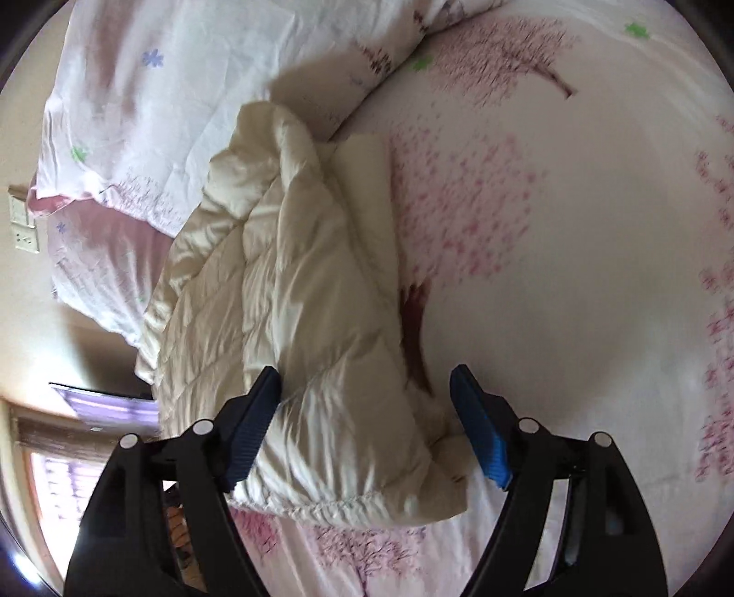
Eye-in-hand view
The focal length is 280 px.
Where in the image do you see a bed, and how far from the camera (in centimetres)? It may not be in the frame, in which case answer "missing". column 574, row 276, 8.9cm
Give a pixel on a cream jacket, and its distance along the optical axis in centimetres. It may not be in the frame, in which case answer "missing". column 294, row 285, 11.7cm
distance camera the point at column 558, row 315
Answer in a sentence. Measured from the camera, the point at column 558, row 315 is 9.2cm away.
